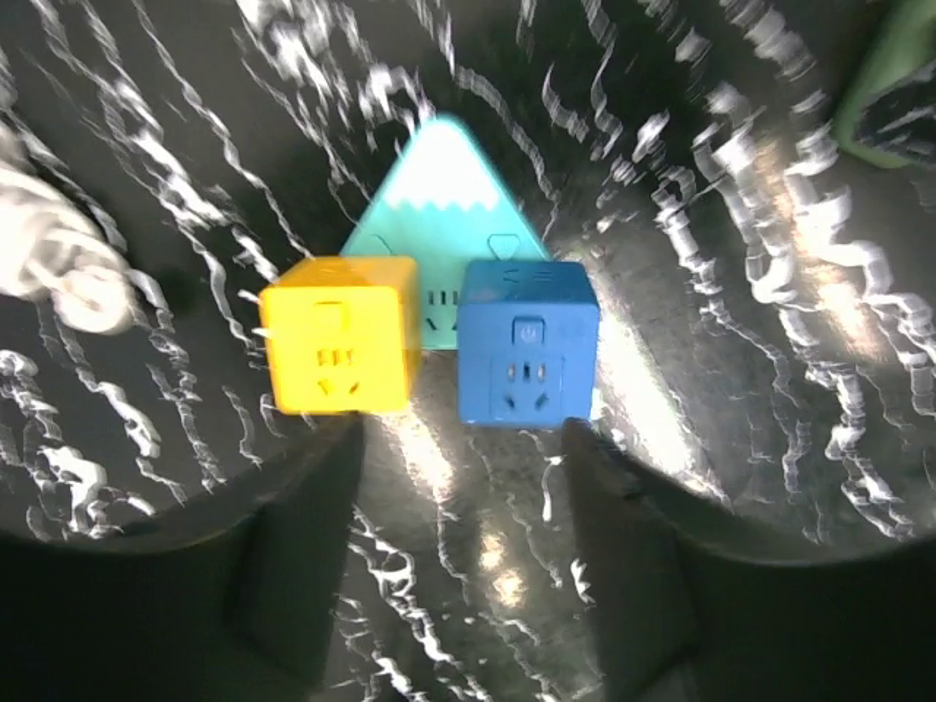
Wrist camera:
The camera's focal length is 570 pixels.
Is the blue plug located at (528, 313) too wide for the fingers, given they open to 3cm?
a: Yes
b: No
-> a: Yes
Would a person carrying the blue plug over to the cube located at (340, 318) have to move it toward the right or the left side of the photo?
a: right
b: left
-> b: left
